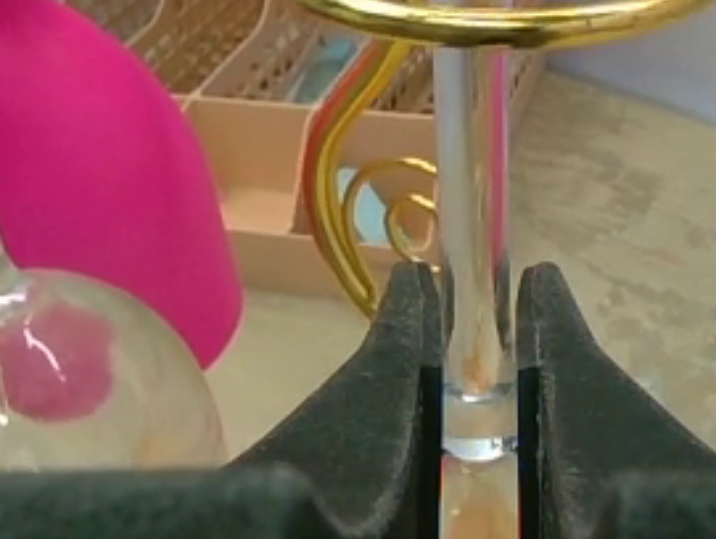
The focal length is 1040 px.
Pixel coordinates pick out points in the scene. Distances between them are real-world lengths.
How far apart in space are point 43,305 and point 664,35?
24.81 inches

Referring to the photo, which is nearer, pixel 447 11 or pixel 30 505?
pixel 30 505

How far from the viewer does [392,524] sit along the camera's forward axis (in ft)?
0.240

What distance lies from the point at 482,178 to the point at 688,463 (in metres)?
0.041

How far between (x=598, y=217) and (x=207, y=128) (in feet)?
0.801

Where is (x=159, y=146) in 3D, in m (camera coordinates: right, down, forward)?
(-0.050, -0.032, 0.275)

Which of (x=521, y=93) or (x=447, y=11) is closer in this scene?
(x=447, y=11)

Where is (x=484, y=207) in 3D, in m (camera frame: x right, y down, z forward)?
(0.014, -0.007, 0.112)

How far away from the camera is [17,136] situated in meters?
0.250

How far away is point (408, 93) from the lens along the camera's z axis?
0.732 m

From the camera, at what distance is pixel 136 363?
7.99 inches

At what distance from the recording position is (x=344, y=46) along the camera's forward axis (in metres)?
0.746

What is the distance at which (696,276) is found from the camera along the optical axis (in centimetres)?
57.7

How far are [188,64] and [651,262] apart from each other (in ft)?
1.228

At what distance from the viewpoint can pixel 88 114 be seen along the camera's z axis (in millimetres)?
257

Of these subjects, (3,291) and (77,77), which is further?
(77,77)

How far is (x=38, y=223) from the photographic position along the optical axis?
10.10 inches
